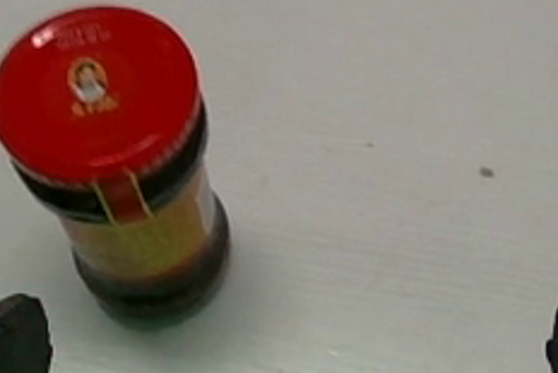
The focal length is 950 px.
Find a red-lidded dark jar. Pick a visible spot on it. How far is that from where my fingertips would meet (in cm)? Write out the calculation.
Where the fingertips would meet: at (297, 321), depth ≈ 14.9 cm
Red-lidded dark jar: at (99, 116), depth ≈ 29.2 cm
Forward = object depth - fingertip depth = 29.2 - 14.9 = 14.3 cm
Right of the fingertips ≈ -6.7 cm
Down from the fingertips ≈ -4.8 cm
Straight-line distance = √(forward² + right² + down²) = √(14.3² + (-6.7)² + (-4.8)²) = 16.5 cm
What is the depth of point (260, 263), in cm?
41.6
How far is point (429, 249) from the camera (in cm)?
42.0
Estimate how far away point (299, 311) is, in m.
0.406
